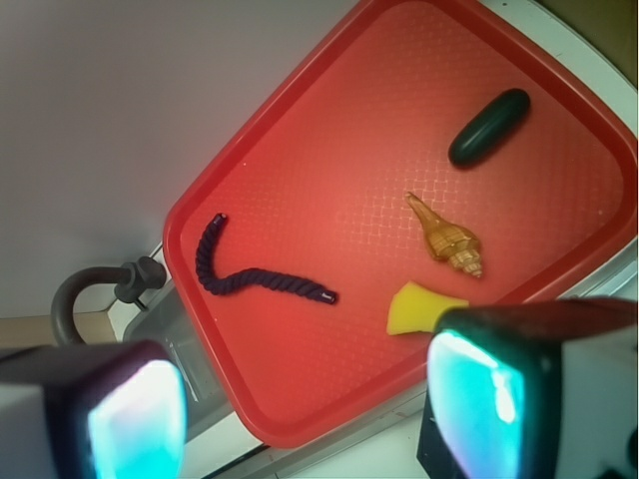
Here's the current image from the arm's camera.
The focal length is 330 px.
1. Say how far pixel (211, 193) is from pixel (382, 298). (in inches)
9.3in
2. Say how far pixel (164, 284) is from pixel (361, 172). (in inches)
11.2in
3. Say how far pixel (312, 185) is from pixel (187, 252). (in inches)
7.0in
